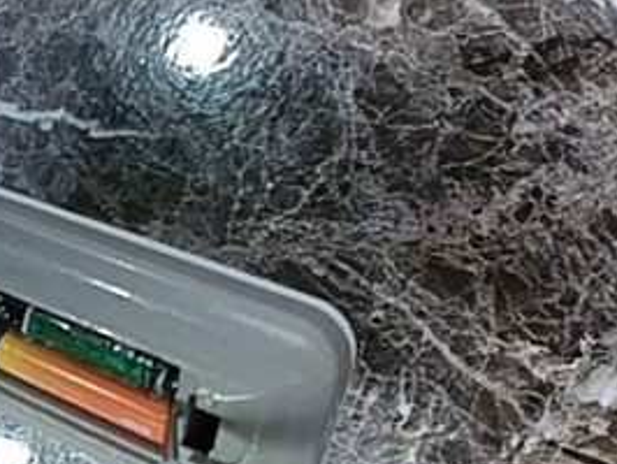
> Say how far the surface at x=530, y=335 is from the surface at x=432, y=126. Tell me briefly.
It comes to 58 mm.
> How far do you reckon the surface at x=374, y=312 is from the surface at x=541, y=254? Tell me briefly.
That's roughly 45 mm.
> Does the gap between the lens and the surface at x=165, y=5 exceed 460 mm? Yes or no?
No
